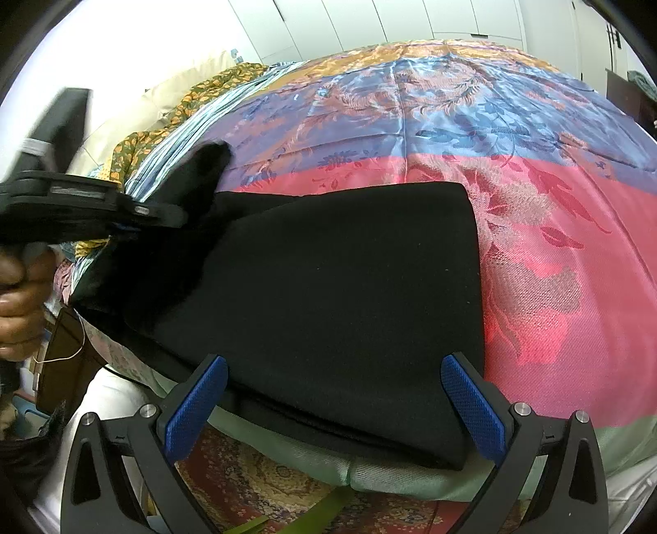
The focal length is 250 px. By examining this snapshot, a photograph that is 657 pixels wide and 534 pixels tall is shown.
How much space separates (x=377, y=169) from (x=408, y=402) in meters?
0.219

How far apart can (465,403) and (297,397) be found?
0.247 ft

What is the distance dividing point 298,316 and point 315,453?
0.274 ft

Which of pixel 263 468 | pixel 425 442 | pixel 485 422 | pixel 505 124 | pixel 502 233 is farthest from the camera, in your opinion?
pixel 263 468

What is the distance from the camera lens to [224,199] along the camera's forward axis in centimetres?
26.3

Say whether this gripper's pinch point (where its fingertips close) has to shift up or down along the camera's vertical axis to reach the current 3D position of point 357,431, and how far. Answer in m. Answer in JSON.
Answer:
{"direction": "down", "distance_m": 0.030}

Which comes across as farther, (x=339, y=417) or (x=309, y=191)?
(x=309, y=191)

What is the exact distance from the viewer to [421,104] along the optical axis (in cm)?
31.1

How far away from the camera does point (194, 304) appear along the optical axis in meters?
0.172

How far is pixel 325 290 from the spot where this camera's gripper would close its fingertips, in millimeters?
39

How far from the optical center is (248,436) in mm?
144

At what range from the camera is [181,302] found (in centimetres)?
17.7

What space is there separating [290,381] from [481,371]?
3.70 inches

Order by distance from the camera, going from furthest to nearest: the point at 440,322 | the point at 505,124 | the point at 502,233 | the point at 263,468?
the point at 263,468, the point at 505,124, the point at 502,233, the point at 440,322

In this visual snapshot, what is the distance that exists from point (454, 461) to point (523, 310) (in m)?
0.087

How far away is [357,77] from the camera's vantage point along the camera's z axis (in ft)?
1.654

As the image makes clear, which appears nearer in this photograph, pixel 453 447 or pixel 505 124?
pixel 453 447

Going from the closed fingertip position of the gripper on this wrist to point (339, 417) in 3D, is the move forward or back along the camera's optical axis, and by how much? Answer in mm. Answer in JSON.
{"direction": "back", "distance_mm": 28}

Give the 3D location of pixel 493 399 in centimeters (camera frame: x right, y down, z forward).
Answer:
(5.6, 4.1, 6.8)

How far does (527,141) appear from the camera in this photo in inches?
7.64

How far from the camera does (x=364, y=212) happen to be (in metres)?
0.166

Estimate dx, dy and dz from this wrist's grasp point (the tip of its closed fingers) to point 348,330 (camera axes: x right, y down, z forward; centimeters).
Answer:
(0.8, -1.1, 0.3)

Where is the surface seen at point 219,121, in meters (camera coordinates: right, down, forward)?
(-0.394, -0.564, 0.692)

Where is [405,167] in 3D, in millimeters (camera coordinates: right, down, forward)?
(74, -115, 227)

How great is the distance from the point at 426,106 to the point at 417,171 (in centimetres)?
19.8

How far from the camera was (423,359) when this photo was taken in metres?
0.112

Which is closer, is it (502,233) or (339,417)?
(339,417)
